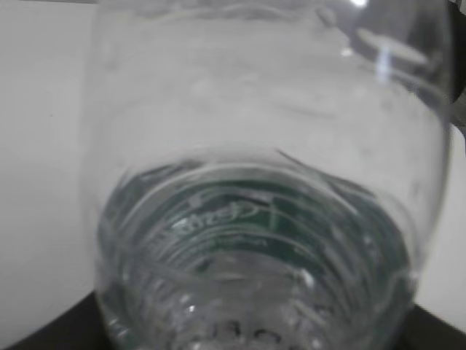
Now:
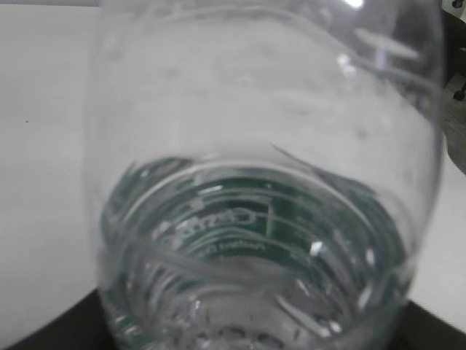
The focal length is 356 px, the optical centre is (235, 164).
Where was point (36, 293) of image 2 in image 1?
[58, 281]
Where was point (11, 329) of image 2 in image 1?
[34, 315]
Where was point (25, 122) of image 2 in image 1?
[49, 117]
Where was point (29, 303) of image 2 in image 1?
[52, 290]
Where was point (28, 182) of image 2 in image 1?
[51, 175]
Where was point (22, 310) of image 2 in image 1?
[45, 296]
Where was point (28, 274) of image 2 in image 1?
[52, 263]
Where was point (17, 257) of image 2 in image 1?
[41, 245]
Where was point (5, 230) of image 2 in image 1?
[30, 219]
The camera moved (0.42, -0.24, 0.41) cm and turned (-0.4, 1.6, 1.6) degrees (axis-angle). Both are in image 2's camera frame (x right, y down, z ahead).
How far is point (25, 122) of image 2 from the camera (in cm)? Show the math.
In image 1: (49, 117)
Lens distortion: small
With the camera's turn undone = (49, 117) rotated by (0.4, -1.6, -1.6) degrees = (35, 119)
Disparity in x = 35 − 25 = 10 px
Pixels from centre = 35 − 235 = -200 px
Depth = (focal length × move right − pixels from centre × move ahead) ÷ disparity = (356 × 0.42 − (-200) × 0.41) ÷ 10 = (149.52 − (-82)) ÷ 10 = 231.52 ÷ 10 = 23.2 cm
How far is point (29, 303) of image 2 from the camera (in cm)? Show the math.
In image 1: (52, 290)
Lens distortion: small
With the camera's turn undone = (52, 290) rotated by (0.4, -1.6, -1.6) degrees = (43, 294)
Disparity in x = 43 − 29 = 14 px
Pixels from centre = 43 − 235 = -192 px
Depth = (focal length × move right − pixels from centre × move ahead) ÷ disparity = (356 × 0.42 − (-192) × 0.41) ÷ 14 = (149.52 − (-78.72)) ÷ 14 = 228.24 ÷ 14 = 16.3 cm
